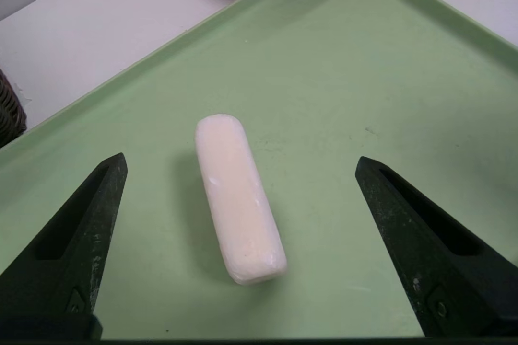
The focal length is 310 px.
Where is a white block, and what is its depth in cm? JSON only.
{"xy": [244, 223], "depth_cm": 13.7}
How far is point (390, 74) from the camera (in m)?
0.223
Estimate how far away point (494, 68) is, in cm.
21.3
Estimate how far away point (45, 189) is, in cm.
22.9
